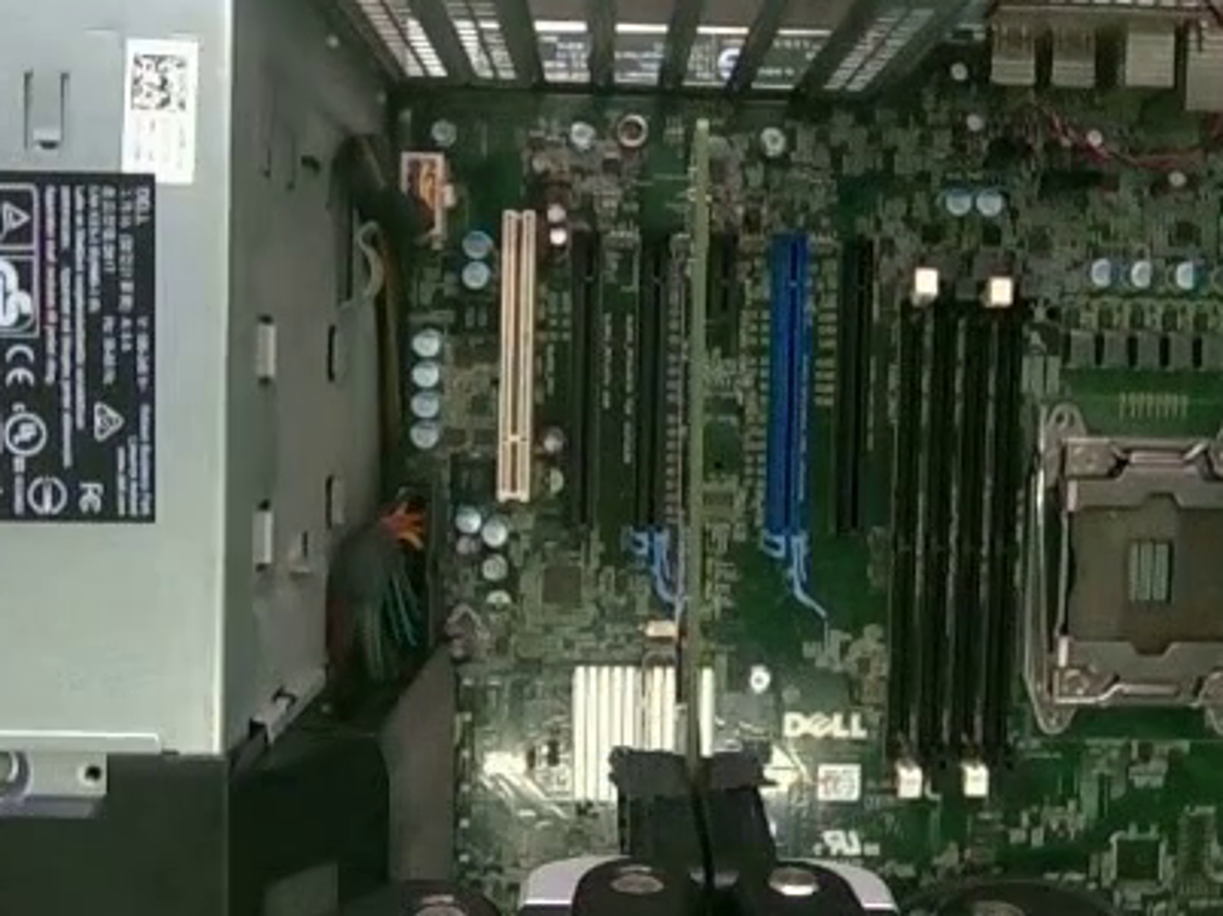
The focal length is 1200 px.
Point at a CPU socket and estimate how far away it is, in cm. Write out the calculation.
Location: (1151, 616)
Opposite edges: (1148, 703), (1152, 438)
Size in pixels = √((1152 − 1148)² + (703 − 438)²) = 265 px
True size ≈ 8.2 cm
Depth = focal length × true size / size in pixels = 1200 × 8.2 / 265 = 37.1 cm
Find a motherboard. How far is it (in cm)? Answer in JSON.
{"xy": [935, 448], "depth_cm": 36.8}
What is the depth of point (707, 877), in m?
0.117
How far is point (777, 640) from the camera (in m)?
0.371
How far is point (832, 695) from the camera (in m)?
0.372
